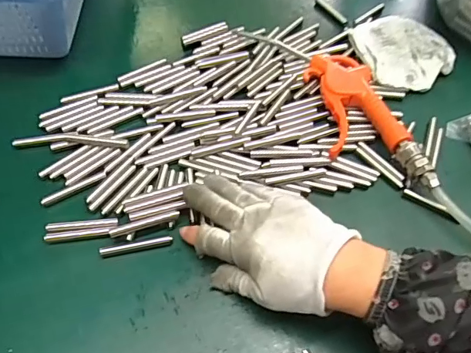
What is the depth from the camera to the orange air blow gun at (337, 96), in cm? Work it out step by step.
Opposite edges: (238, 31), (439, 184)
Physical size across the line of sight ≈ 25.7 cm
Size in the image = √((439 − 238)² + (184 − 31)²) = 253 px
Focal length ≈ 440 px
Depth = focal length × physical size / size in the image = 440 × 25.7 / 253 = 44.7 cm
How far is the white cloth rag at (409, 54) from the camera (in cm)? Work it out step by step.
Opposite edges: (355, 52), (455, 53)
Physical size across the line of sight ≈ 11.5 cm
Size in the image = √((455 − 355)² + (53 − 52)²) = 100 px
Depth = focal length × physical size / size in the image = 440 × 11.5 / 100 = 50.6 cm
